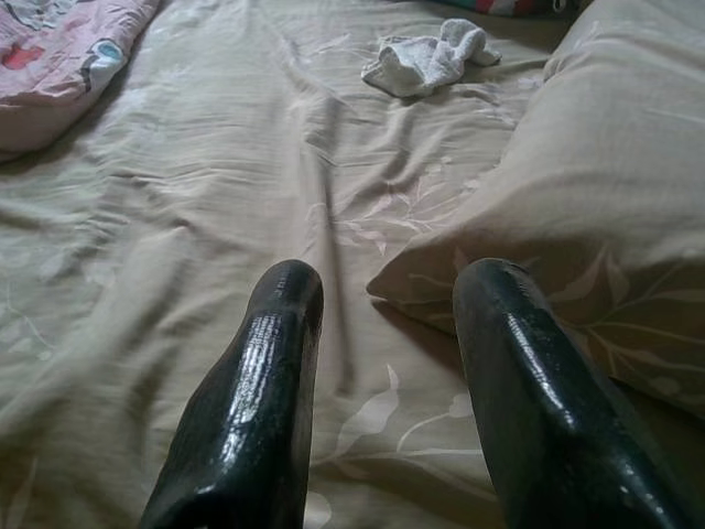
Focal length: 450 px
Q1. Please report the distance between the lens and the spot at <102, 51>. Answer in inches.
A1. 22.7 inches

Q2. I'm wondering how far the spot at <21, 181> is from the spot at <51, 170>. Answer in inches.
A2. 1.1 inches

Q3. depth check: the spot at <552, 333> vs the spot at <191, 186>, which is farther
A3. the spot at <191, 186>

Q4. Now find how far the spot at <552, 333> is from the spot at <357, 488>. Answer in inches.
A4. 8.3 inches

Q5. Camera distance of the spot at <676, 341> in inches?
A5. 8.9 inches

